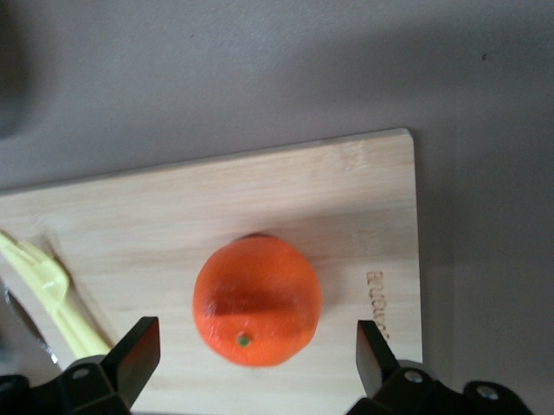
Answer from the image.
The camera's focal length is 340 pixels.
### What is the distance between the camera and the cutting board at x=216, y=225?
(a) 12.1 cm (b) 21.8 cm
(b) 21.8 cm

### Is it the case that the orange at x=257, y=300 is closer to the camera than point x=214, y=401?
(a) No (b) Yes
(b) Yes

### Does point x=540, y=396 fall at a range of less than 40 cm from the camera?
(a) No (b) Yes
(b) Yes

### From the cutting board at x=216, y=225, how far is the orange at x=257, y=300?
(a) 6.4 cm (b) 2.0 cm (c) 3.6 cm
(a) 6.4 cm

